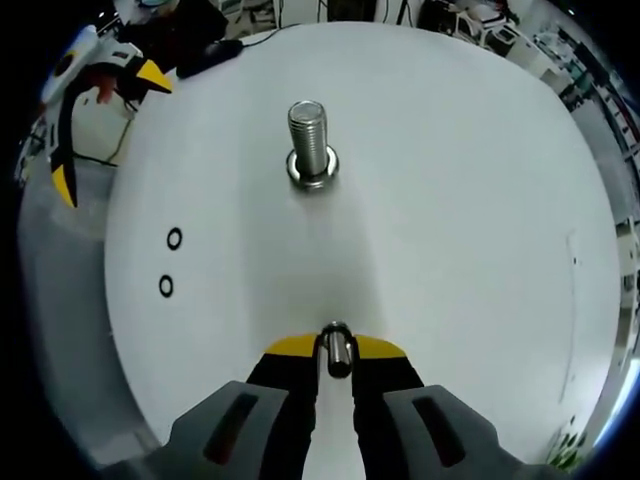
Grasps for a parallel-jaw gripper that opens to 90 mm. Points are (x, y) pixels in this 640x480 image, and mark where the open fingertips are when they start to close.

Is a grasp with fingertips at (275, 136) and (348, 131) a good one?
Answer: Yes

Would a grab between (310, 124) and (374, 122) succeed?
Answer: No

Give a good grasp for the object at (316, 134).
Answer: [[277, 149], [345, 143]]

